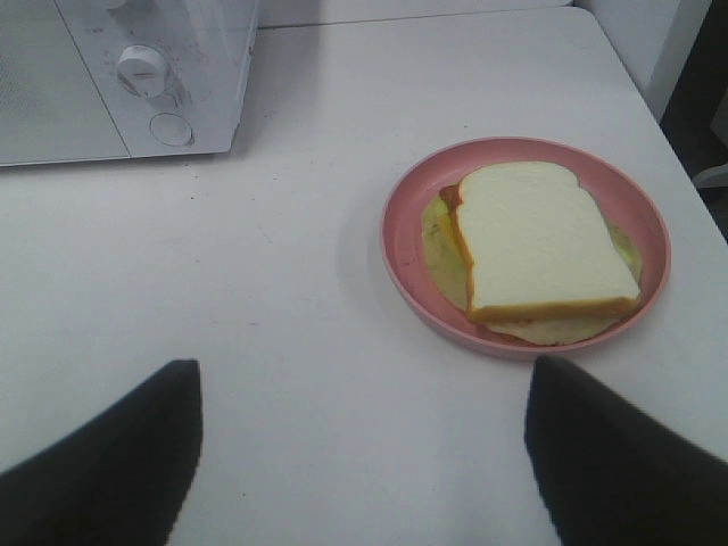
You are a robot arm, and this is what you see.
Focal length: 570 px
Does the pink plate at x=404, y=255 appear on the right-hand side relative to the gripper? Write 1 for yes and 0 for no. 1
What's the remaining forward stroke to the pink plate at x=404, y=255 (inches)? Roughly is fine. 12 in
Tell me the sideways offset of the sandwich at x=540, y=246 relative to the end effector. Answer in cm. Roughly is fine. right 13 cm
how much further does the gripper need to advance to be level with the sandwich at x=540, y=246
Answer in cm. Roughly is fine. 26 cm
